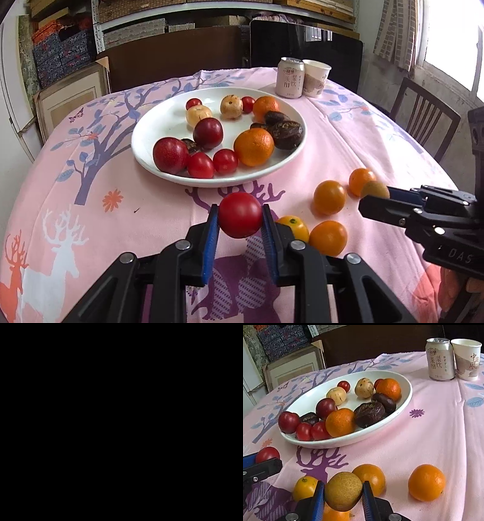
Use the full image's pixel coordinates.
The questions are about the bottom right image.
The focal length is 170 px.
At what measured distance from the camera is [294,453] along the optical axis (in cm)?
26.2

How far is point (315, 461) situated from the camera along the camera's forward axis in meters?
0.23

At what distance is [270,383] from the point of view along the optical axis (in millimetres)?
1361

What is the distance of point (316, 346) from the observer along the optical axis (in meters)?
1.12

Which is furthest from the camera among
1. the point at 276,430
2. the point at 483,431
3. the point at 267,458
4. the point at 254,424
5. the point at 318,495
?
the point at 254,424

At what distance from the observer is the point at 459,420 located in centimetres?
22.9

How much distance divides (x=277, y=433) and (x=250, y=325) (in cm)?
156.4

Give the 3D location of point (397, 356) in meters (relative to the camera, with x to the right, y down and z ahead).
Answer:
(0.120, -0.226, 0.535)

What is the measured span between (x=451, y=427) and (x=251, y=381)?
5.253ft

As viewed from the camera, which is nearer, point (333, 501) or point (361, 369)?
point (333, 501)

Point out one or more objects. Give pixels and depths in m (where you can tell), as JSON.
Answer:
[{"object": "plate", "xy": [406, 394]}, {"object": "drink can", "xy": [439, 359], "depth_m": 0.317}, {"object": "paper cup", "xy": [467, 360], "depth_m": 0.288}, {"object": "brownish-yellow round fruit", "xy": [343, 494], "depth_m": 0.100}]

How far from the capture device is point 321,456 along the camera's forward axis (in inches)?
9.52

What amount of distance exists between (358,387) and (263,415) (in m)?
0.32

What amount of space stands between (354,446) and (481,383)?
0.30m

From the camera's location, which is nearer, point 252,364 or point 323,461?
point 323,461

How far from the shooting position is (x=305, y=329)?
1181mm

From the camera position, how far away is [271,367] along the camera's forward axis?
1.30 metres

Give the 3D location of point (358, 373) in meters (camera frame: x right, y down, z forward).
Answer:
(-0.010, -0.124, 0.406)
